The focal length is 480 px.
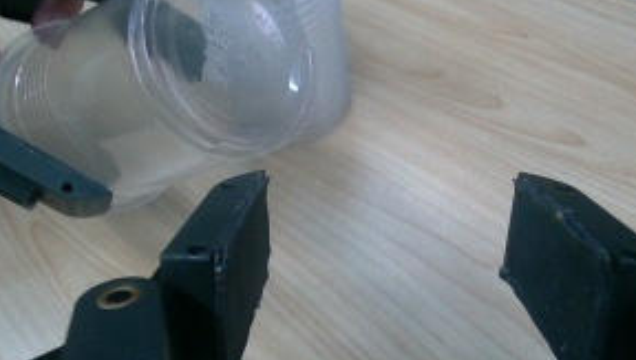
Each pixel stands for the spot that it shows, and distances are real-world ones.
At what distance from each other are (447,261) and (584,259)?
156mm

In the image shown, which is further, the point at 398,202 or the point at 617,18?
the point at 617,18

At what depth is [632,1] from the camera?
316mm

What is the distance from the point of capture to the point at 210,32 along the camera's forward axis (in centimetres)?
14.7

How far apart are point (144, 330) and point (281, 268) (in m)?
0.175

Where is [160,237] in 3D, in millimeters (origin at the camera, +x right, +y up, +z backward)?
(-82, -30, -254)

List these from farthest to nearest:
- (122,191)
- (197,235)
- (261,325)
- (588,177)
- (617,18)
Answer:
(617,18), (588,177), (261,325), (122,191), (197,235)

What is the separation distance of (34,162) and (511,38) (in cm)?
28.0

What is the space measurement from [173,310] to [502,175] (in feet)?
0.702

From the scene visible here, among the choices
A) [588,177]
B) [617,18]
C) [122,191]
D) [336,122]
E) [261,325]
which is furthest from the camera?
[617,18]

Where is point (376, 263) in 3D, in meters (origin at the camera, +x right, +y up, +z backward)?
(0.028, -0.040, -0.230)

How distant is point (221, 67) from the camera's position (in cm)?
15.0

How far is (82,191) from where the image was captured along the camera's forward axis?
0.146 meters

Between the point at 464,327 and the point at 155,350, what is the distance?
0.176 m

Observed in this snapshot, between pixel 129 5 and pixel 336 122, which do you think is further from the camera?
pixel 336 122

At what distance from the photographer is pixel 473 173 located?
0.253 m

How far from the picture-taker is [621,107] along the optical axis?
26.5 cm

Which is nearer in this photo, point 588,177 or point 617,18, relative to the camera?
point 588,177

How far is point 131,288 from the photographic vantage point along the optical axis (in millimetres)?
71

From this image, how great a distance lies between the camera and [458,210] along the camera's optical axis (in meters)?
0.241

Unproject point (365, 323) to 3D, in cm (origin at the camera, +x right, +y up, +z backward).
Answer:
(2.2, -6.4, -21.4)

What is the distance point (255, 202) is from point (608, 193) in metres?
0.215

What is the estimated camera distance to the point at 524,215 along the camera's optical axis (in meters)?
0.095
